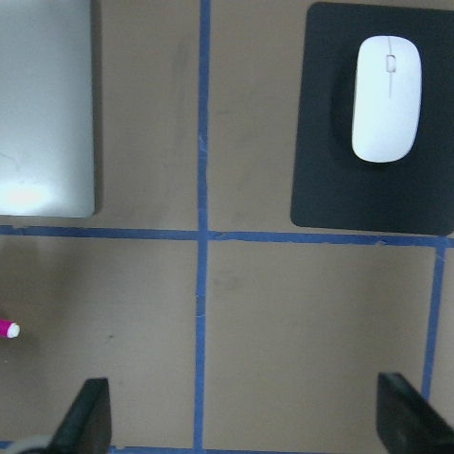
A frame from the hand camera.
Operator: How far is it, along the gripper's heading, from the fingertips to the mouse?
Robot: Approximately 24.3cm
Operator: alignment move for the mouse?
Robot: Right by 14.7cm, then up by 17.5cm
